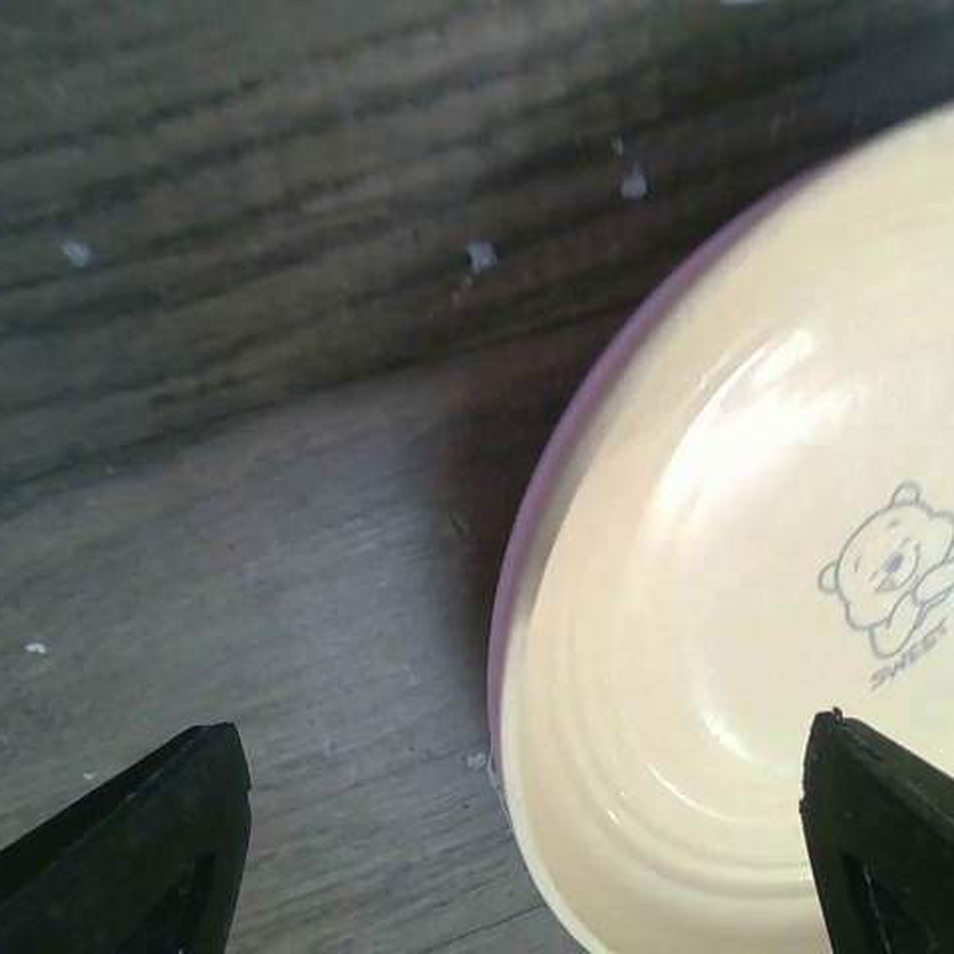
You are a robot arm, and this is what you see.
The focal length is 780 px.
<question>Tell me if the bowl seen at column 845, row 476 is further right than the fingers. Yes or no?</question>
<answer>yes</answer>
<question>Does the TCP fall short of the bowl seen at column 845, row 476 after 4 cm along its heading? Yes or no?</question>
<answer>yes</answer>
